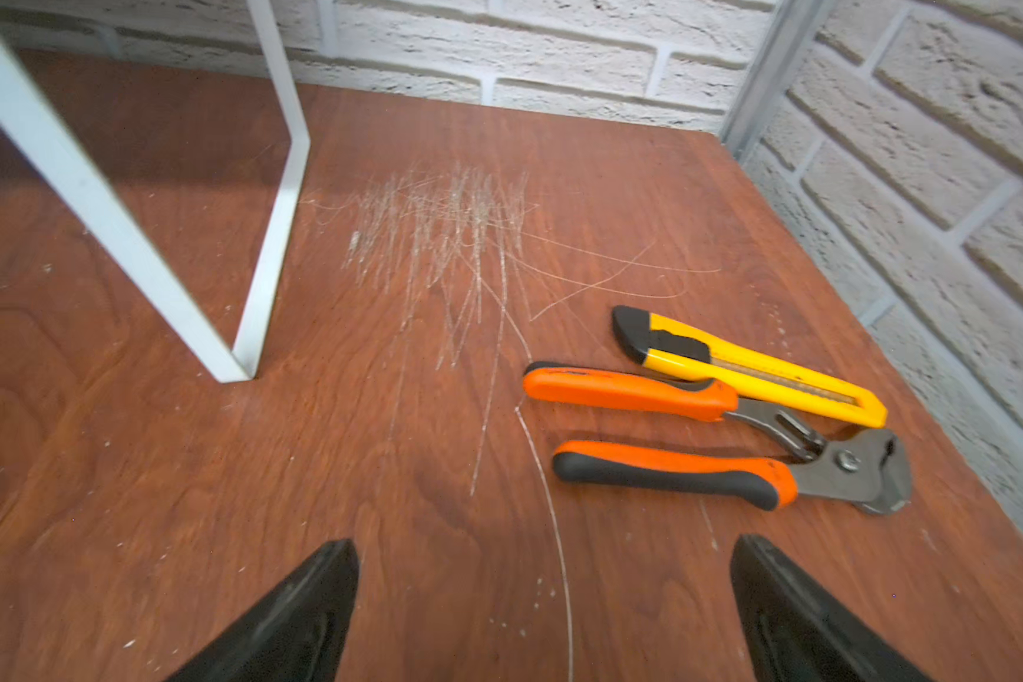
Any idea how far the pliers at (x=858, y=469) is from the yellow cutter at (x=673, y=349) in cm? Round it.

11

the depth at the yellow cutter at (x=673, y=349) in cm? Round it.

22

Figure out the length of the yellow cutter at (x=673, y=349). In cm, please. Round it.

16

